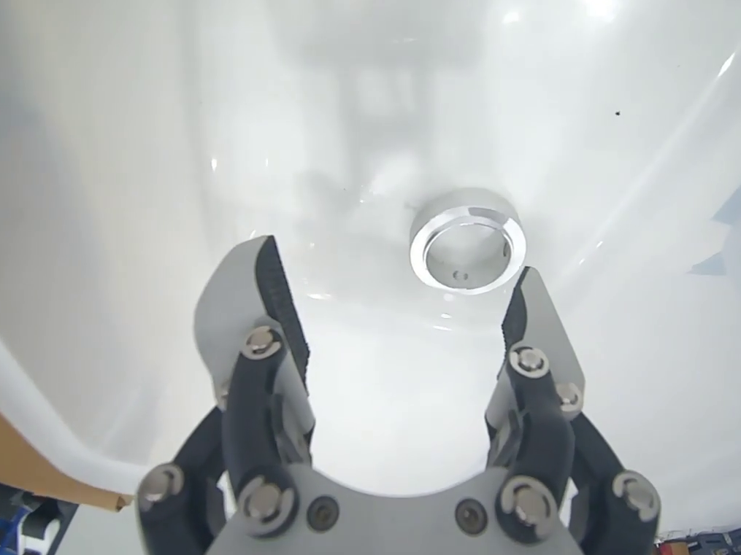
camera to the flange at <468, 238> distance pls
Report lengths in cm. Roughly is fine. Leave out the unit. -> 16
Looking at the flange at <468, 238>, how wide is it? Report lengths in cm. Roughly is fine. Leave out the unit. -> 5
